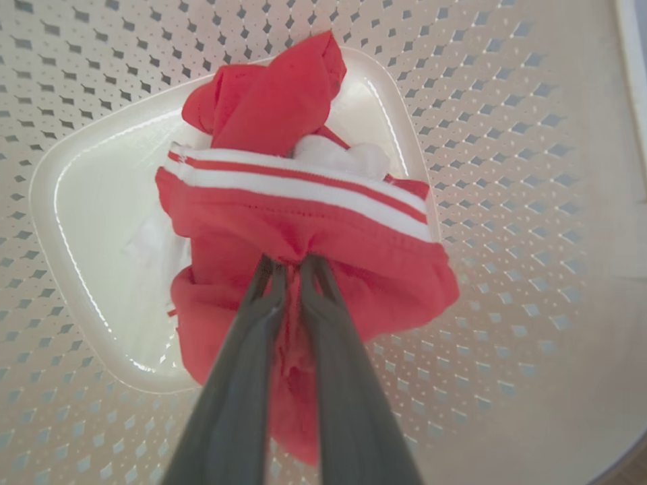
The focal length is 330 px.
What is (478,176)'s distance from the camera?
0.668ft

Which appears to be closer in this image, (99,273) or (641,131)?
(641,131)

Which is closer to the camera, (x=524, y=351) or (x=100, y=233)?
(x=524, y=351)

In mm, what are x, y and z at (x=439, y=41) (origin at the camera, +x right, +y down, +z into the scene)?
(61, -107, 175)

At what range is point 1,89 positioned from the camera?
0.425ft

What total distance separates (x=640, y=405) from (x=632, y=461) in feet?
0.066

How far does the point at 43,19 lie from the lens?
0.361ft

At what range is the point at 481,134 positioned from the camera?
18.8 centimetres

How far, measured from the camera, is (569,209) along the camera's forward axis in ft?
0.511

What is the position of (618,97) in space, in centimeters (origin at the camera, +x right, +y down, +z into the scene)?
(10.7, -5.3, 12.1)

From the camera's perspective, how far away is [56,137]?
181 millimetres

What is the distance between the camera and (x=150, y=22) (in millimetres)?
137

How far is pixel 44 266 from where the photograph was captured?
7.40 inches

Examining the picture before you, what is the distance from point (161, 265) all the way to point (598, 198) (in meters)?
0.249

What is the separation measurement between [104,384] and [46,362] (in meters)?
0.041

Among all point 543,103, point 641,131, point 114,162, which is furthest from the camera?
point 114,162

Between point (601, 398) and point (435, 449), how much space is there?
7.0 centimetres

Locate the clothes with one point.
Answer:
[302, 215]

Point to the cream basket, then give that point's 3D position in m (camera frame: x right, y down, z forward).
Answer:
[511,168], at (0.098, -0.039, 0.179)
